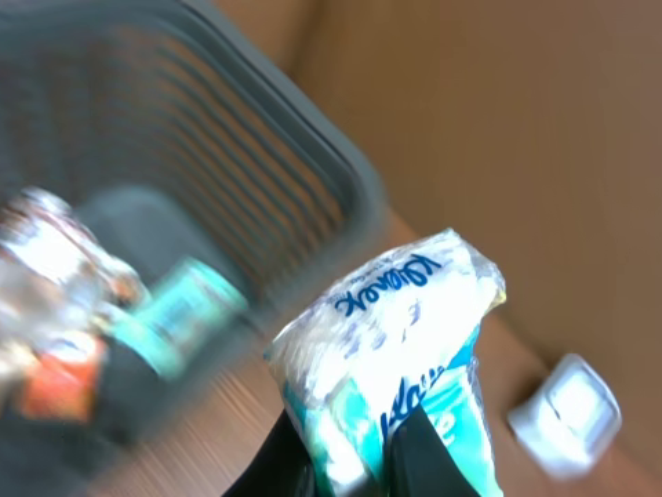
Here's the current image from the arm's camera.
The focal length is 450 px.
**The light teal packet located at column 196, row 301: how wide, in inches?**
About 3.0 inches across.

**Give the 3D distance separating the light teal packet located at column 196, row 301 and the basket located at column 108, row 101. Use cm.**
21.7 centimeters or so.

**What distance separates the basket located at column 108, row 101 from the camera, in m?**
It's roughly 0.410 meters from the lens.

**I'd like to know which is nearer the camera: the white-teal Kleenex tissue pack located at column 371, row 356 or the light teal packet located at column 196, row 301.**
The white-teal Kleenex tissue pack, by the look of it.

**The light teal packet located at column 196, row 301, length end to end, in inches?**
Around 4.7 inches, longest side.

